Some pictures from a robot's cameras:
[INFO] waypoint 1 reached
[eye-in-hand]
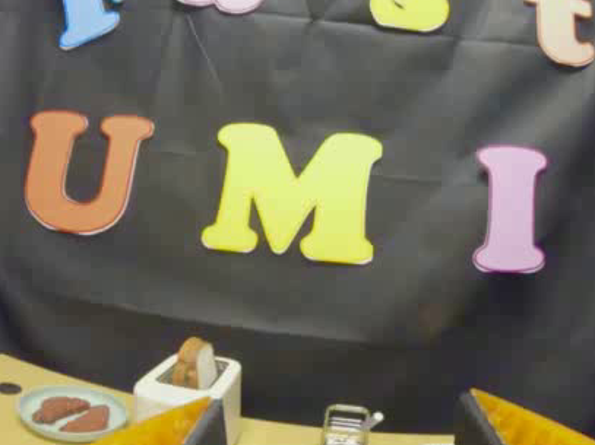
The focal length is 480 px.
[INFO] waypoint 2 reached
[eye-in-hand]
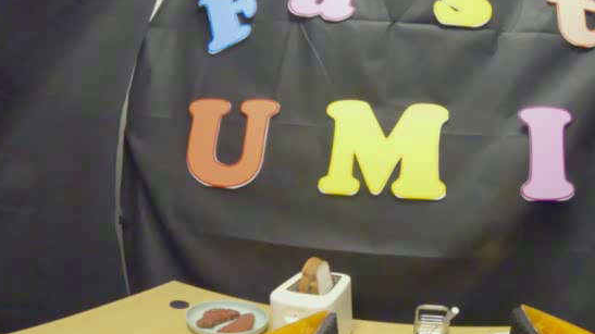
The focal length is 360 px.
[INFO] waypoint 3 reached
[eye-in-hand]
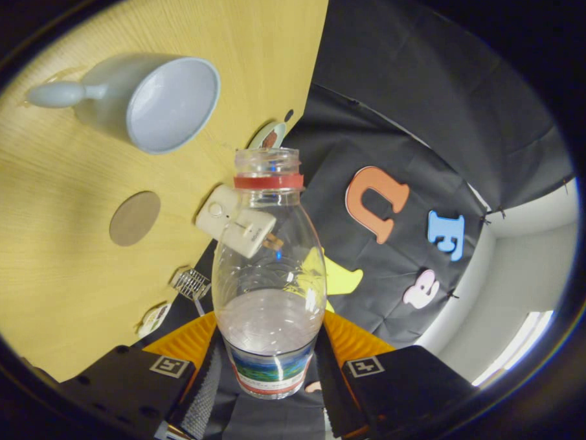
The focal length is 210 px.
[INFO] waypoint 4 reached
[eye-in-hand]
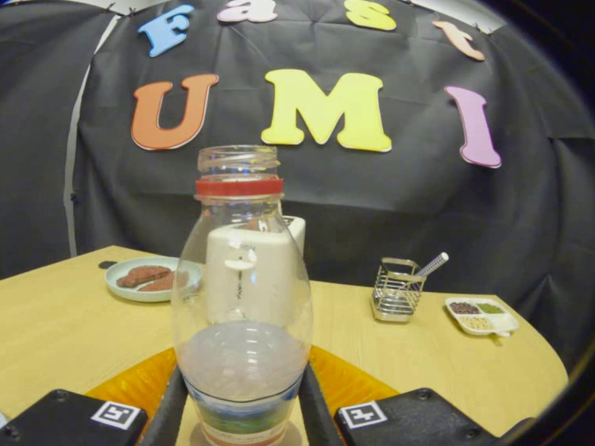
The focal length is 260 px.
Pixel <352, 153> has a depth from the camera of 25.1in.
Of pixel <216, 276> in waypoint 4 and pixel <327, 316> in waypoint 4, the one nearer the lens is pixel <216, 276> in waypoint 4.
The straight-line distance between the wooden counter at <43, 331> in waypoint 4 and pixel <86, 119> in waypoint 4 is 39.5in.
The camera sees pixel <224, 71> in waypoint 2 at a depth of 48.2in.
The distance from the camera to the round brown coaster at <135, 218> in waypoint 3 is 10.9in.
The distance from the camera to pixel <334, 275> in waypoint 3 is 34.6in.
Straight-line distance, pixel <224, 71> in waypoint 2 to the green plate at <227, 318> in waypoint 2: 35.5in.
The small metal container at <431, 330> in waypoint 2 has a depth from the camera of 23.7in.
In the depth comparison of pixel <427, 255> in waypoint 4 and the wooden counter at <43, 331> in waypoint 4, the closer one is the wooden counter at <43, 331> in waypoint 4.
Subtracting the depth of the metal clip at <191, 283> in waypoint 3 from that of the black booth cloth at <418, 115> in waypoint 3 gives 9.2in.
